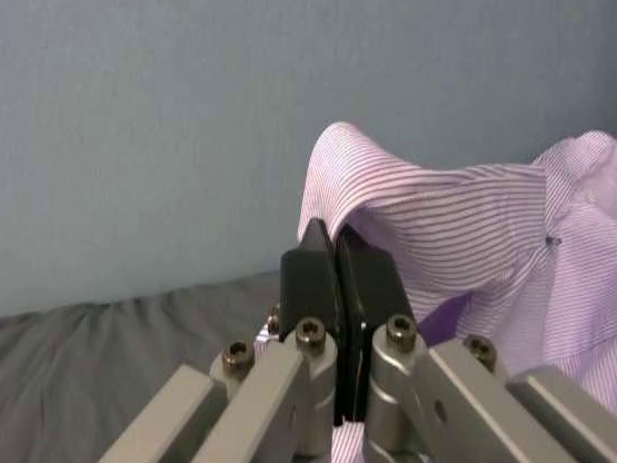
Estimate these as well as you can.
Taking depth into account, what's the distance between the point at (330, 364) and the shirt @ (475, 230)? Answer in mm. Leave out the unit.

90

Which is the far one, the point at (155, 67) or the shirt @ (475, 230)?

point at (155, 67)

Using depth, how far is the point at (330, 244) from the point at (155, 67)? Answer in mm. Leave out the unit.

346

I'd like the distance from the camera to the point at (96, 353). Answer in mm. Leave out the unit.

477

